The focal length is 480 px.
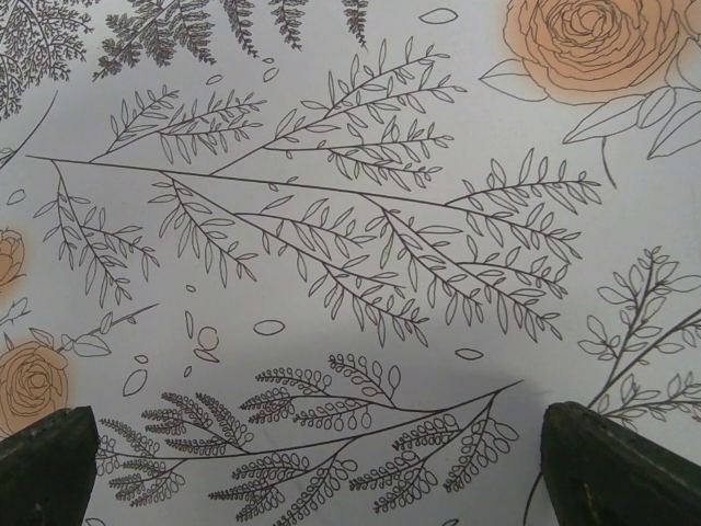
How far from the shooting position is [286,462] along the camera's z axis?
0.110m

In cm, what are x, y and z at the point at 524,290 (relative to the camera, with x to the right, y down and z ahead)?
(3.8, 0.6, 10.8)

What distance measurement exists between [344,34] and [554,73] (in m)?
0.054

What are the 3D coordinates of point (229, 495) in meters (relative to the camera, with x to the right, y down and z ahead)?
(-0.029, 0.056, 0.111)

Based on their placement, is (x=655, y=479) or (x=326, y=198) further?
(x=326, y=198)

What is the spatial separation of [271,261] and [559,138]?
0.242 ft

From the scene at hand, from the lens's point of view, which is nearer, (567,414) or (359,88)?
(567,414)

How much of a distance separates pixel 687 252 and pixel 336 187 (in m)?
0.077

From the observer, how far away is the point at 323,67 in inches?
4.96

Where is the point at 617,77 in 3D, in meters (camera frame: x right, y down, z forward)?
(0.061, -0.042, 0.113)

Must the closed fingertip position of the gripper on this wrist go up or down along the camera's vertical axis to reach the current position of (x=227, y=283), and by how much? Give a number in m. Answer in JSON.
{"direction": "up", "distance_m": 0.029}

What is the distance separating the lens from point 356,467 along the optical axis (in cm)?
10.7

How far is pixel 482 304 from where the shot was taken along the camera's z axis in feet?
0.358

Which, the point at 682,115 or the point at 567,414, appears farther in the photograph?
the point at 682,115

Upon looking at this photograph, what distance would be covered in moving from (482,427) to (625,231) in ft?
0.172

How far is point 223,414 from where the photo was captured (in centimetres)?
11.4

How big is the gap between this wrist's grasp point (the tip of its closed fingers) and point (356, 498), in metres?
0.023

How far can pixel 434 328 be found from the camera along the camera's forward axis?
110 millimetres

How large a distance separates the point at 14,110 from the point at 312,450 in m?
0.139

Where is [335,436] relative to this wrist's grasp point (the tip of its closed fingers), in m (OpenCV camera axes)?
(0.003, 0.006, 0.014)

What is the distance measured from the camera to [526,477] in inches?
4.01

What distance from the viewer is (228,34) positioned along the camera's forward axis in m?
0.133

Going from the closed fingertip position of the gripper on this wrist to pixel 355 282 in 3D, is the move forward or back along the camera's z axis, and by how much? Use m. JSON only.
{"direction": "forward", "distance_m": 0.020}

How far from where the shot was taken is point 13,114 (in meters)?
0.141

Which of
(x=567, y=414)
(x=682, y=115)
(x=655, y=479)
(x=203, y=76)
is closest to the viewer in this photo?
(x=655, y=479)

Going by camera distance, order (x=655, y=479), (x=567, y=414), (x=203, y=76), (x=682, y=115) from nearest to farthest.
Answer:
(x=655, y=479), (x=567, y=414), (x=682, y=115), (x=203, y=76)

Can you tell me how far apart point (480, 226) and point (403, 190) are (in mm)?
20
